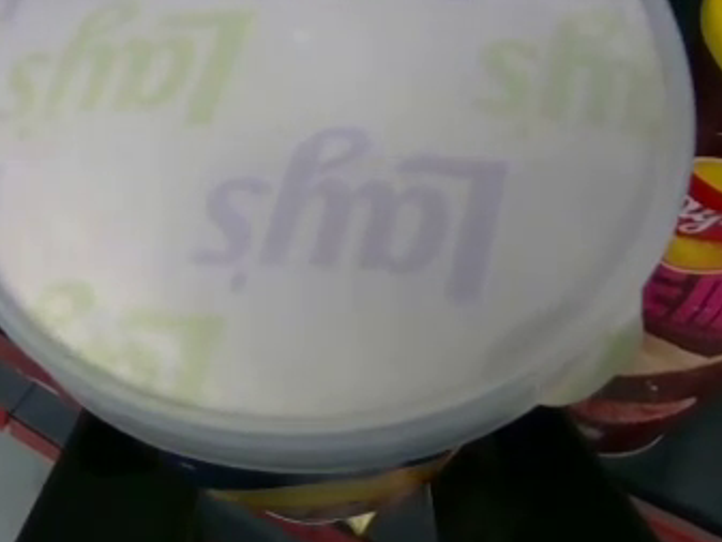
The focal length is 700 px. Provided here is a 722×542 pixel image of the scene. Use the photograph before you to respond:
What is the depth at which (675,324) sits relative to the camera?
9.10 inches

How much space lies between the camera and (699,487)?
0.316 metres

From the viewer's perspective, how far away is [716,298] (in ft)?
0.724

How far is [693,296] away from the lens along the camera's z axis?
0.221 m

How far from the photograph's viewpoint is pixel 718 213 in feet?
0.642

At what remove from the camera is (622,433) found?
29.5cm

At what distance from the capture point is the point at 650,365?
0.818ft
